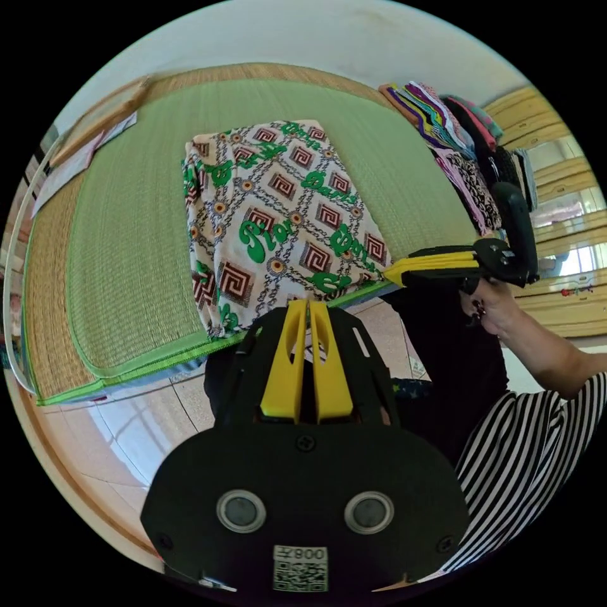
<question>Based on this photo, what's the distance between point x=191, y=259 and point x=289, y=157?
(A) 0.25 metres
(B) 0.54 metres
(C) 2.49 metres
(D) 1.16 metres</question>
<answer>(B)</answer>
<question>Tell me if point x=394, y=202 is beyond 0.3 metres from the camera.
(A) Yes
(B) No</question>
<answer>(A)</answer>
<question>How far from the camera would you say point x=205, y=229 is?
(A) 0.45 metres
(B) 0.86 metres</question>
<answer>(A)</answer>
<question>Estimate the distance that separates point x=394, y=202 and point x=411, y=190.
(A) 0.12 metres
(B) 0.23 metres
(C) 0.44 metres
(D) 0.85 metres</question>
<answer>(B)</answer>
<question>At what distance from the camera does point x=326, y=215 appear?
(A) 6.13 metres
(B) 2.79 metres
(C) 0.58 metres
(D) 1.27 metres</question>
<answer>(C)</answer>
